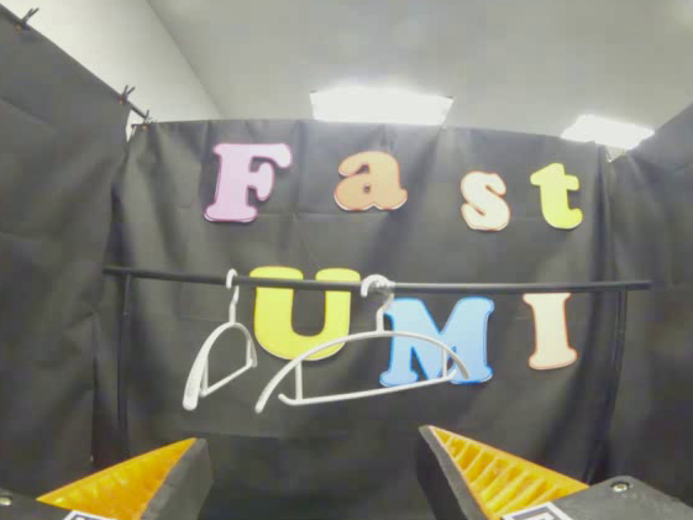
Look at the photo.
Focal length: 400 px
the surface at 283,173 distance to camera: 134.5 cm
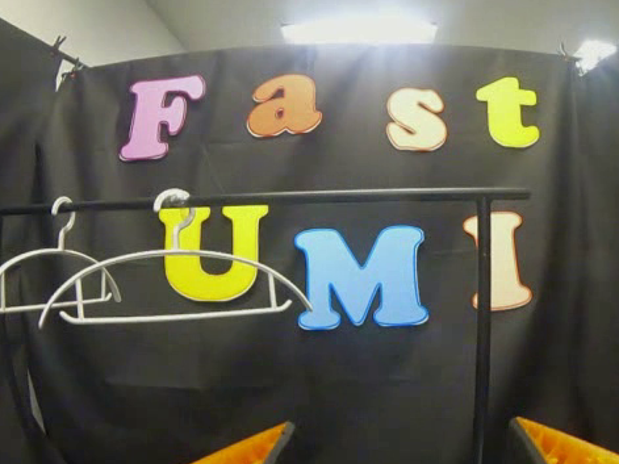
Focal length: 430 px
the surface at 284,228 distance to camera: 115.2 cm
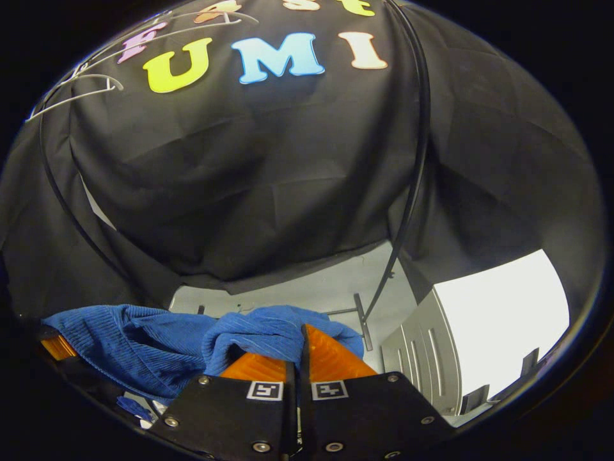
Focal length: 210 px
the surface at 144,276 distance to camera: 76.1 cm
